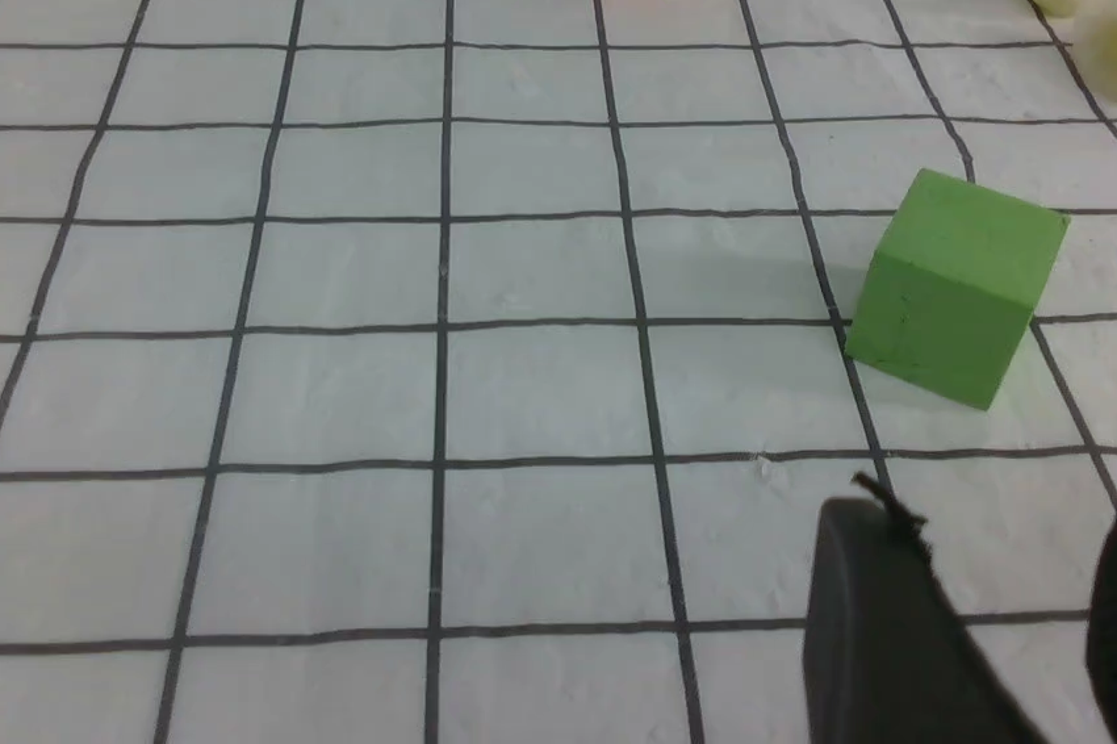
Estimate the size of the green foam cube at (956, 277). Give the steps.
Physical size ≈ 4.6 cm
Endpoints: (914, 382), (991, 191)
Apparent size = √((991 − 914)² + (382 − 191)²) = 206 px
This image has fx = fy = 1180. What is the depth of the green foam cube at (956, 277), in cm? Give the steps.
Depth = focal length × physical size / apparent size = 1180 × 4.6 / 206 = 26.3 cm
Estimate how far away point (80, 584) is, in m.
0.228
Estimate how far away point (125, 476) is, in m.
0.246
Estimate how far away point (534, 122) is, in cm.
33.9
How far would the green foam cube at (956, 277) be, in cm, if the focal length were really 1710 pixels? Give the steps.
Depth = focal length × physical size / apparent size = 1710 × 4.6 / 206 = 38.2 cm
